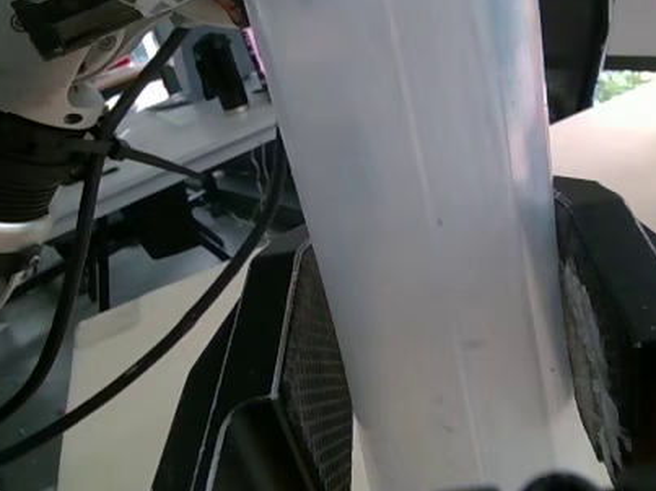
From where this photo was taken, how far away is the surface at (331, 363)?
0.085 meters
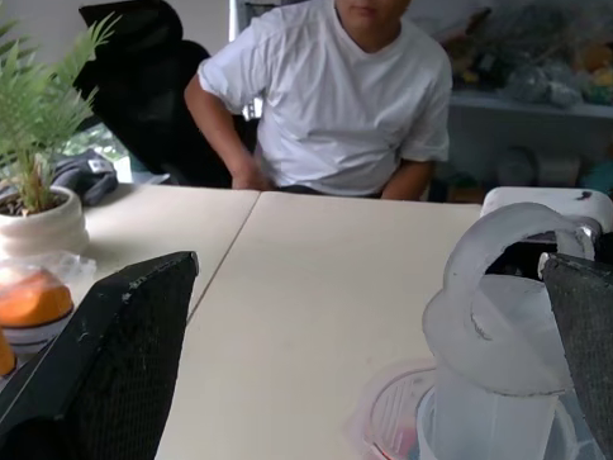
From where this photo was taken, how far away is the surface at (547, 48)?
1.528 meters
